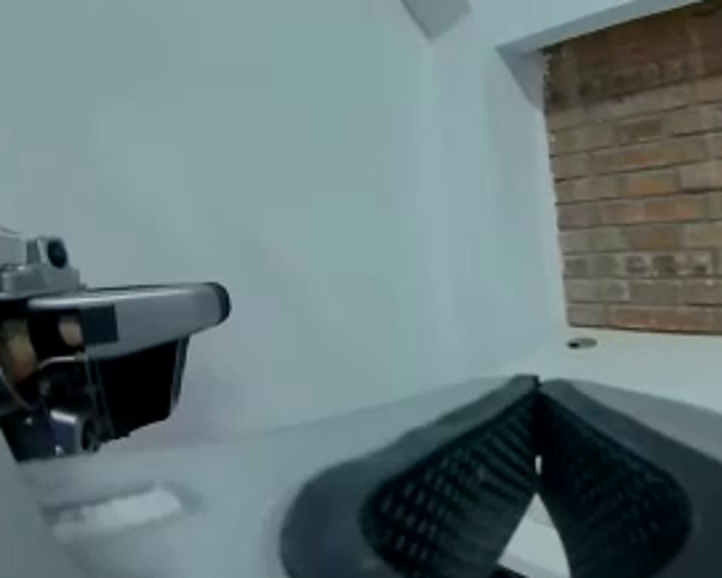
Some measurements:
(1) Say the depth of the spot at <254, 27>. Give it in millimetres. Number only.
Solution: 645
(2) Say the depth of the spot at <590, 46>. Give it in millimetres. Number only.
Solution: 678
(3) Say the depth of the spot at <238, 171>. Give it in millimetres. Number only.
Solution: 672
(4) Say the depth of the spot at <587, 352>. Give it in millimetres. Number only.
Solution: 734
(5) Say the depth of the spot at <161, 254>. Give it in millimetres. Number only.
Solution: 630
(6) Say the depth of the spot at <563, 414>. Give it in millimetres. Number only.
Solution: 92
